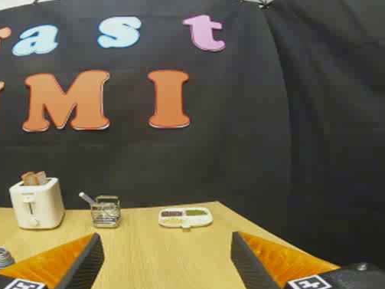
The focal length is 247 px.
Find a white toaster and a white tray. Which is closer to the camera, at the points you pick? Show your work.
White toaster: pixel (37, 202), depth ≈ 69.0 cm
White tray: pixel (185, 217), depth ≈ 77.0 cm
Comparison: 69.0 < 77.0
Closer to the camera: white toaster
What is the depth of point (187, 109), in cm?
100.7
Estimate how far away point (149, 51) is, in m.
1.004
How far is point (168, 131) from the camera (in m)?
0.996
